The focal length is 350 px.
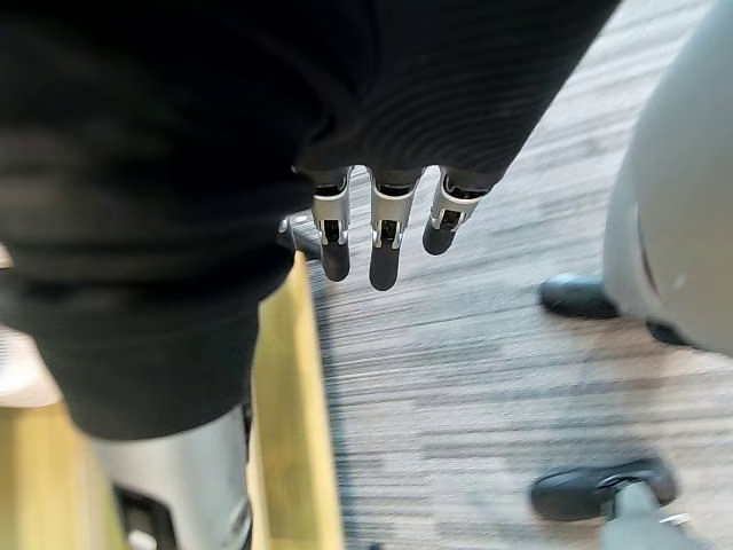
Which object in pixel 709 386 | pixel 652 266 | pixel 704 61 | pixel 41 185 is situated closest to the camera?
pixel 41 185

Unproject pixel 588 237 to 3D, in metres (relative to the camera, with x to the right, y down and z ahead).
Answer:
(0.332, -0.073, 0.493)

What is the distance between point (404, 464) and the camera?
0.561m

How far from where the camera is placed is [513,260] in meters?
0.528

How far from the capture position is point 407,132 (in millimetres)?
65

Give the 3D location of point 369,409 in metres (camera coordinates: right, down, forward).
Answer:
(0.023, 0.208, 0.594)

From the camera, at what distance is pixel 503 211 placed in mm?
541

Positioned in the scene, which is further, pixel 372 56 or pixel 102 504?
pixel 102 504

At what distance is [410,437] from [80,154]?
598mm

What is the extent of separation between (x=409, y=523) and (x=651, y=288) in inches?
21.75

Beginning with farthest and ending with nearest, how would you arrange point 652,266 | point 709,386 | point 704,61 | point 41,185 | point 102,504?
point 709,386 → point 102,504 → point 652,266 → point 704,61 → point 41,185

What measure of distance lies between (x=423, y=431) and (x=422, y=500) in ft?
0.343

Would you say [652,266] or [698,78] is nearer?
[698,78]

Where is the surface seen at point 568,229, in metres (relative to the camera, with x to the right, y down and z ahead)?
(0.310, -0.086, 0.503)

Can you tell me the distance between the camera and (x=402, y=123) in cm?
6.2

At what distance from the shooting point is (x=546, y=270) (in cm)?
51.0

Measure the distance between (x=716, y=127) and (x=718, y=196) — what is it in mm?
19

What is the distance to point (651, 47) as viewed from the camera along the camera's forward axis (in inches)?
19.09

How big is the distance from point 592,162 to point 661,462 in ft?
1.357

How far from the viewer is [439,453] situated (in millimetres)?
543

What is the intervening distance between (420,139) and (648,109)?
0.105 metres

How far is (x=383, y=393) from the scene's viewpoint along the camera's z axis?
1.929 ft

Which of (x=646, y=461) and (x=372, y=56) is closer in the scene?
(x=372, y=56)
